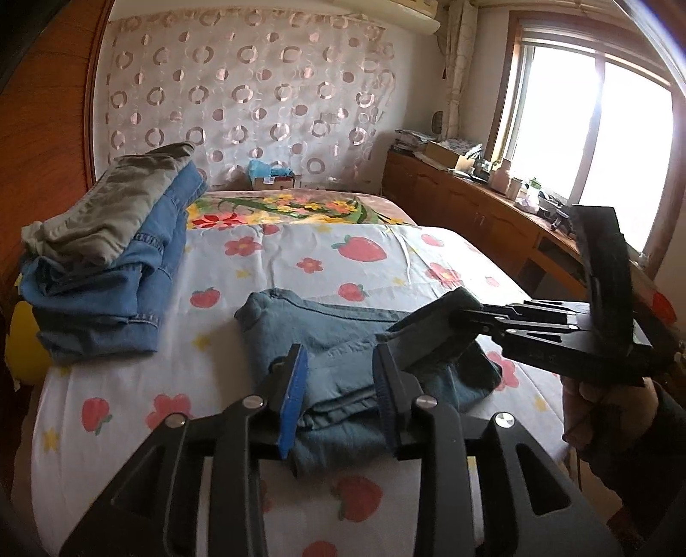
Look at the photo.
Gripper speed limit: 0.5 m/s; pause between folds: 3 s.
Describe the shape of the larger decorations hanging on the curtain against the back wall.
The larger decorations are round rings.
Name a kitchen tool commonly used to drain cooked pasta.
A colander
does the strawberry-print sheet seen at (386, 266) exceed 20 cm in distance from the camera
Yes.
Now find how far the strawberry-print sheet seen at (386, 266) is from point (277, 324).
It's about 20.2 cm.
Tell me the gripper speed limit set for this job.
The gripper speed limit is 0.5 m/s.
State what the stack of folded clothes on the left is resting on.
The stack of folded clothes is resting on the bed.
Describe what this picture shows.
A bedroom is shown with a partly folded blue-grey garment on a printed bed sheet, a stack of folded clothes to the left, black grippers in the foreground and a wooden cabinet by a bright window.
